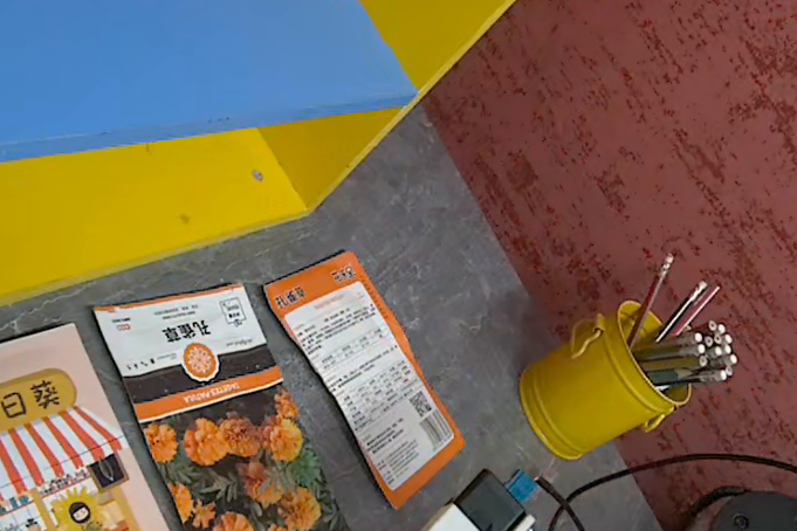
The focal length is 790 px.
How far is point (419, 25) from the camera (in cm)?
52.7
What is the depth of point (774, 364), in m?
0.75
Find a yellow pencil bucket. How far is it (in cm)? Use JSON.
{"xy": [591, 399], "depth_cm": 66.8}
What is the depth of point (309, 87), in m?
0.45
